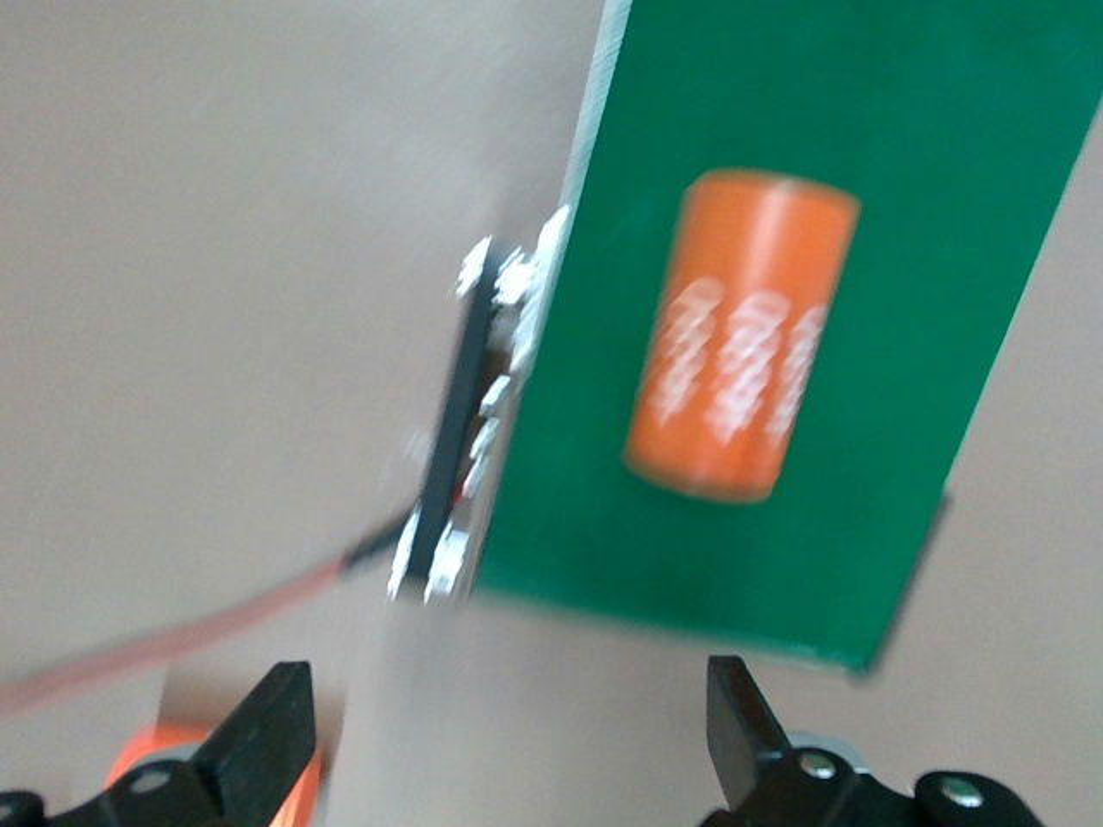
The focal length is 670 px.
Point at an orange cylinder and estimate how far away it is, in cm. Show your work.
Position in the image: (764, 240)
Opposite edges: (658, 315), (814, 354)
Span in pixels = √((814 - 658)² + (354 - 315)²) = 161 px
Real span ≈ 4.9 cm
Distance from the camera = focal length · real span / span in pixels = 670 · 4.9 / 161 = 20.4 cm
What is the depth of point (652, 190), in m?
0.198
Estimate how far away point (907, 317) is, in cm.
20.9
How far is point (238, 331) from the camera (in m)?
0.273
